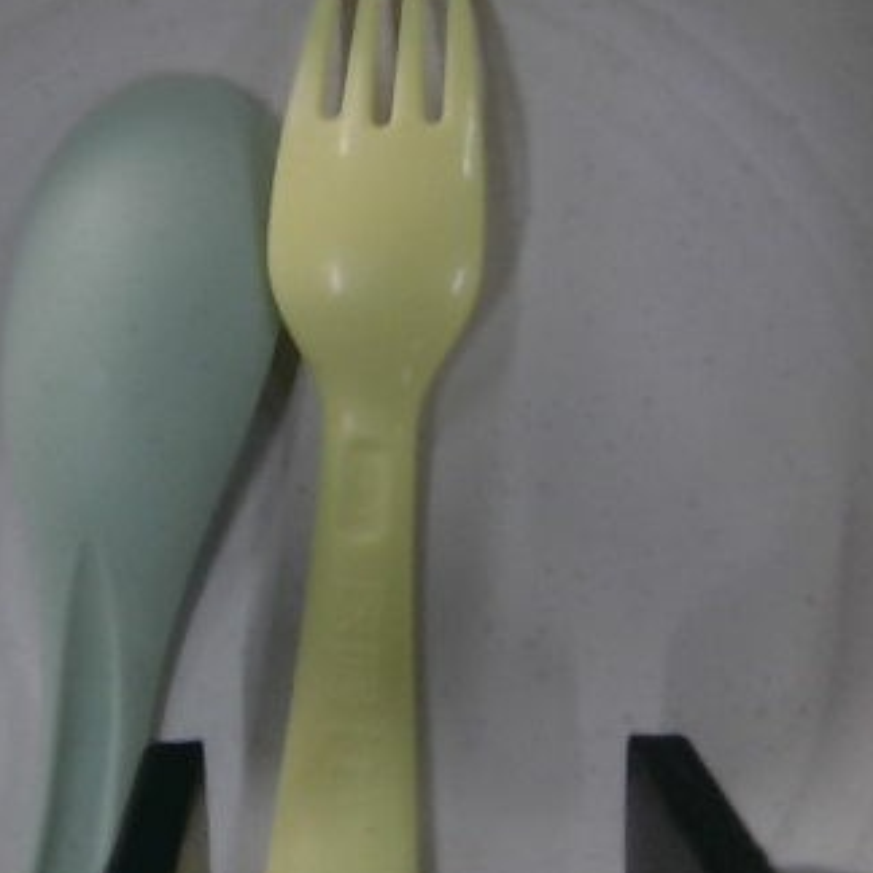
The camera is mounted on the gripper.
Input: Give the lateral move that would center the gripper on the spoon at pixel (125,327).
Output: From here, 1.4in left.
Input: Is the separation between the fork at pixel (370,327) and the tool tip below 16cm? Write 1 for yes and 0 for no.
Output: 1
